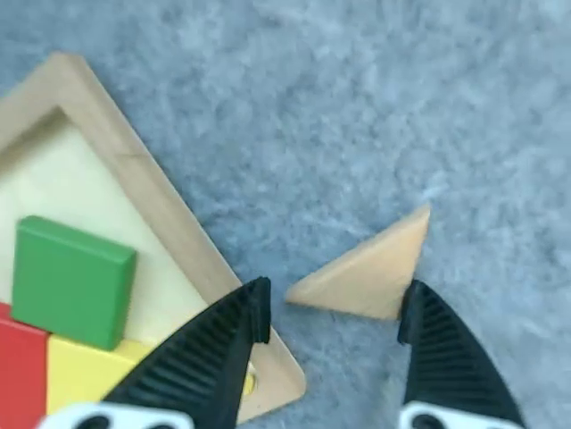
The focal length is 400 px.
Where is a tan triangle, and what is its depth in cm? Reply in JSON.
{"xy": [368, 268], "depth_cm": 11.2}
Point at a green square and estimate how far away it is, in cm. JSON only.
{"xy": [70, 281], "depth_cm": 12.4}
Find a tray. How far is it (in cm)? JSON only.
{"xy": [125, 161], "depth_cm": 11.1}
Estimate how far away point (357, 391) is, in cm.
13.6
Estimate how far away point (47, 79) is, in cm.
10.7
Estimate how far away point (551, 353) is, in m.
0.123
